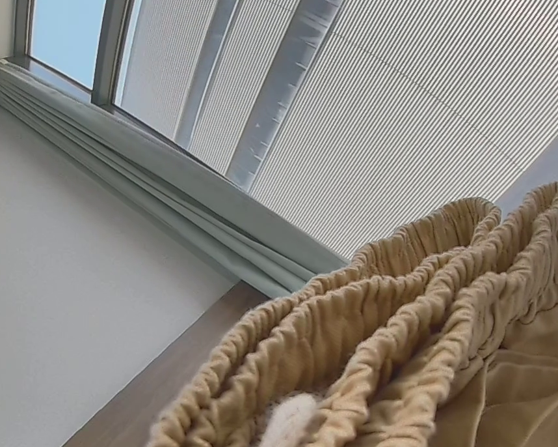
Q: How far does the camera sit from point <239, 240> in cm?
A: 126.8 cm
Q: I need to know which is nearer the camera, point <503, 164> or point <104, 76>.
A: point <503, 164>
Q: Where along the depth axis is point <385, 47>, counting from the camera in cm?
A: 100.0 cm
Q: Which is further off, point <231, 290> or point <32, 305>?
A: point <231, 290>
